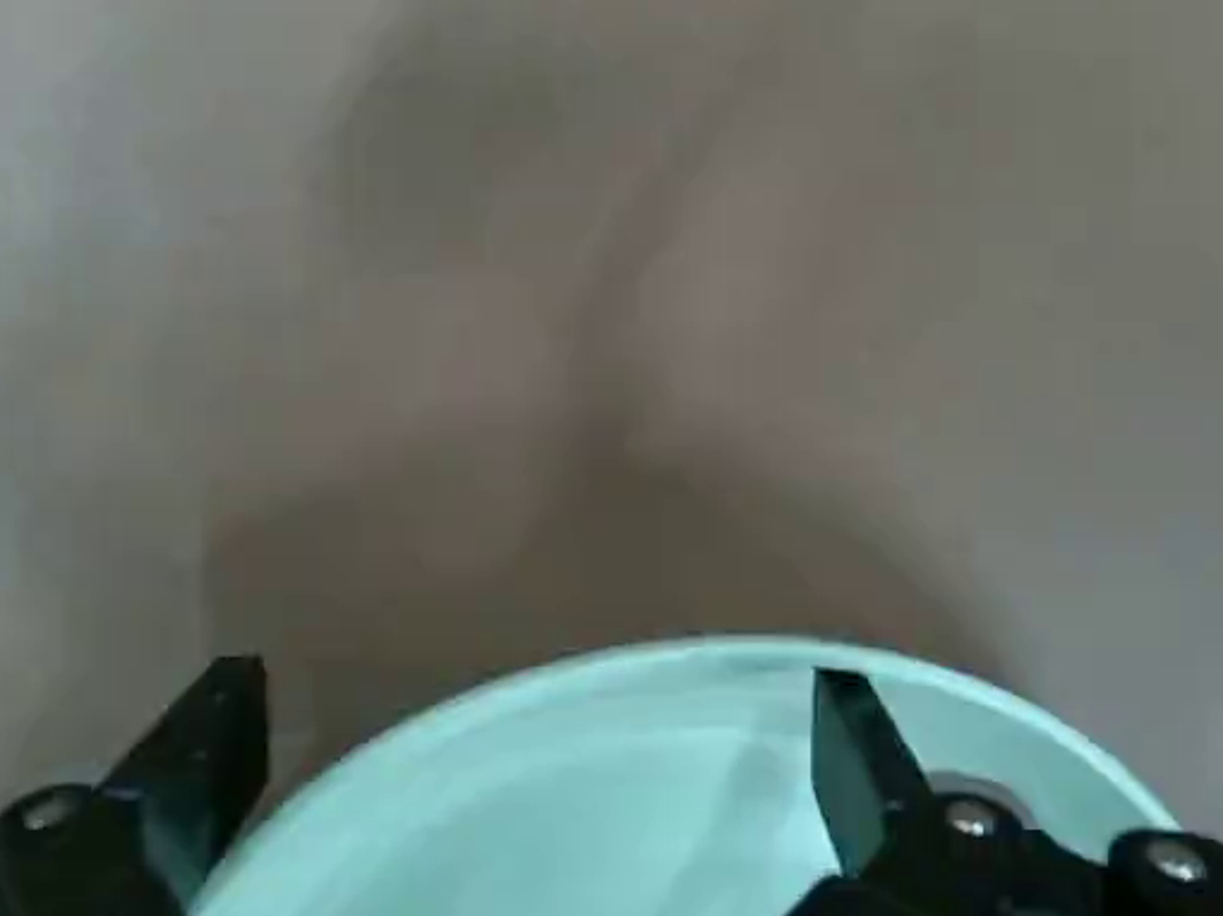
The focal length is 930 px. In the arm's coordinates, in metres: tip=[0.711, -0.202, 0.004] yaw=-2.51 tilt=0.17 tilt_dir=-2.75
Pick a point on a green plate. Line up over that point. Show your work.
Green plate: at (615, 790)
Where the gripper would land: (544, 674)
Gap right in the image ≈ 0.011 m
Gap up in the image ≈ -0.018 m
Image right, in the arm's axes = (cos(yaw), sin(yaw)) = (cos(-2.51), sin(-2.51)) = (-0.807, -0.590)
Image up, in the arm's axes = (-sin(yaw), cos(yaw)) = (0.590, -0.807)
Move = gap right × image right + gap up × image up = 0.011 × (-0.807, -0.590) + (-0.018) × (0.590, -0.807) = (-0.019, 0.008) m
Goal = tip + move = (0.711, -0.202) + (-0.019, 0.008) = (0.692, -0.194) m
Distance to move = √((-0.019)² + 0.008²) = 0.021 m
Lined up before the move (within 0.02 m)? 0.021 ≥ 0.02, so no
